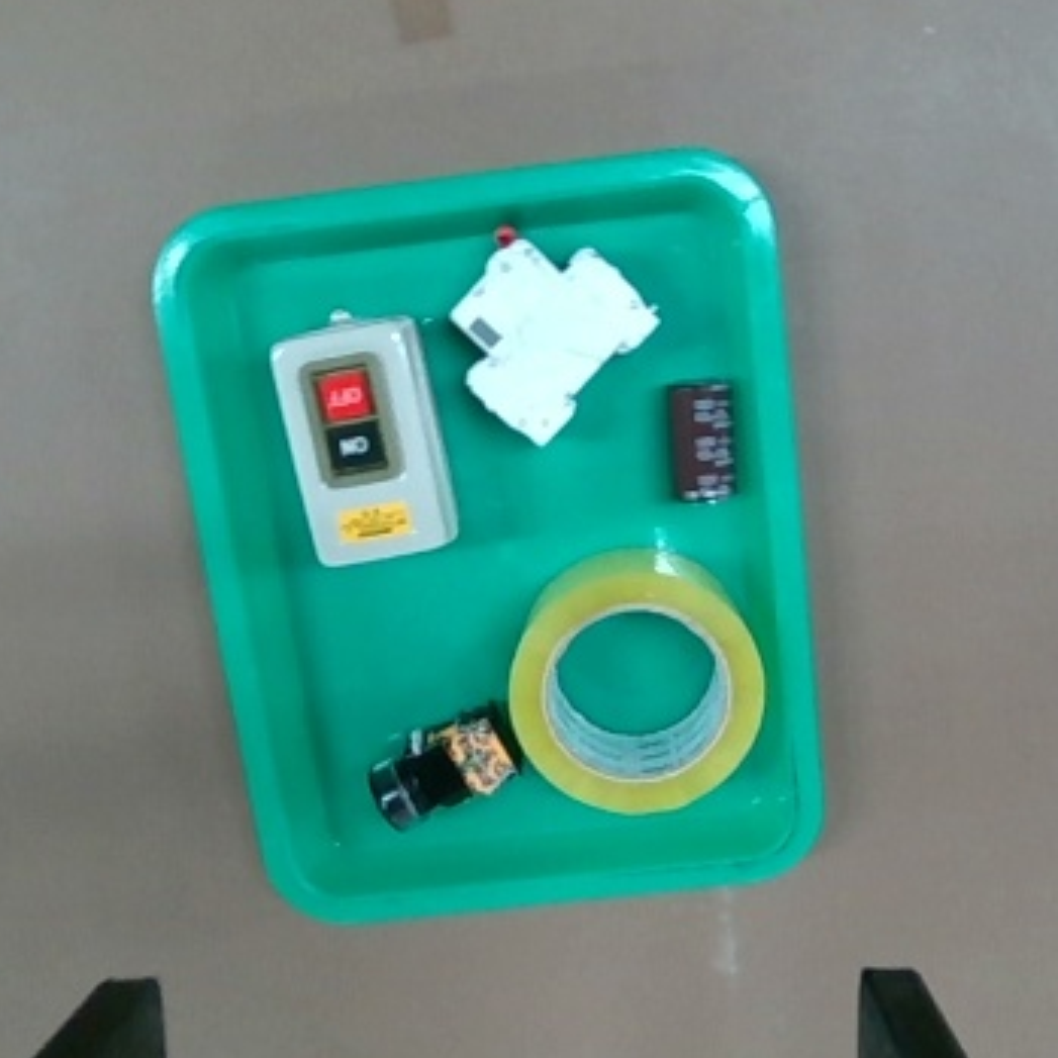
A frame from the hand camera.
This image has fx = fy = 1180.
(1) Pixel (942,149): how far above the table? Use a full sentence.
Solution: Pixel (942,149) is 0.00 metres above the table.
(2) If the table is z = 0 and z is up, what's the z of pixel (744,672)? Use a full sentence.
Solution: Relative to the table, the height of pixel (744,672) is 0.05 metres.
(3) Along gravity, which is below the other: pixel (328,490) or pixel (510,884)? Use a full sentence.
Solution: The one that's lower is pixel (510,884).
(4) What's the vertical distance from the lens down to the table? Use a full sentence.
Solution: The camera is 0.53 metres above the table.
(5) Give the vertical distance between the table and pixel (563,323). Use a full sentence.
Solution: Pixel (563,323) is 0.03 metres above the table.
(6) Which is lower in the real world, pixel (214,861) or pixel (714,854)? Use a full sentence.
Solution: The one that's lower is pixel (214,861).
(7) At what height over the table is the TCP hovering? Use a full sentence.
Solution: To bring its tips level with the table, the hand must descend 0.39 metres.
